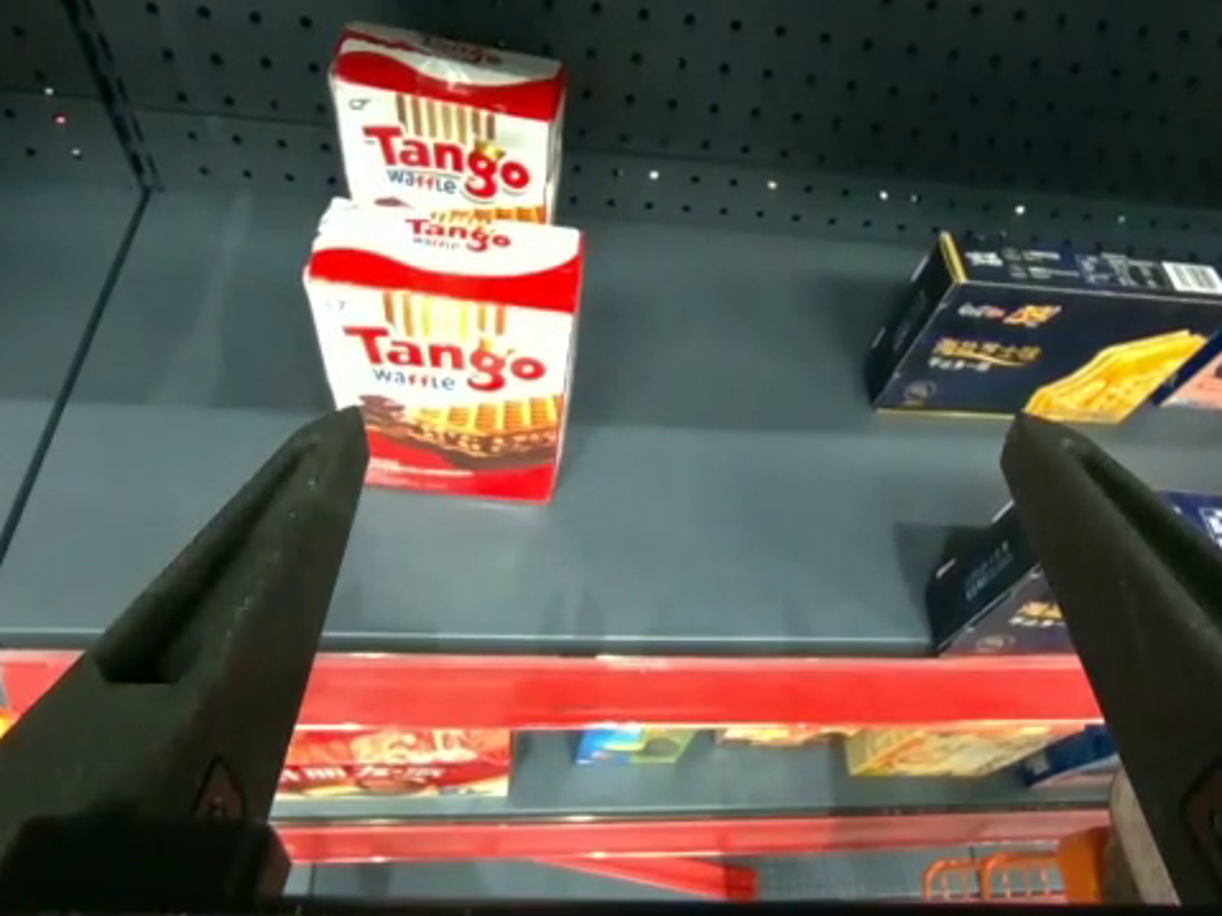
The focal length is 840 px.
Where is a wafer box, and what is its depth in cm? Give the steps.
Location: (445, 297)
Endpoints: (319, 337), (570, 368)
Size in the image = √((570 - 319)² + (368 - 337)²) = 253 px
Physical size ≈ 10.0 cm
Distance from the camera = focal length × physical size / size in the image = 840 × 10.0 / 253 = 33.2 cm
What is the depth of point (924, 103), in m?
0.511
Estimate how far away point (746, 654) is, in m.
0.404
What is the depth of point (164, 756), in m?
0.070
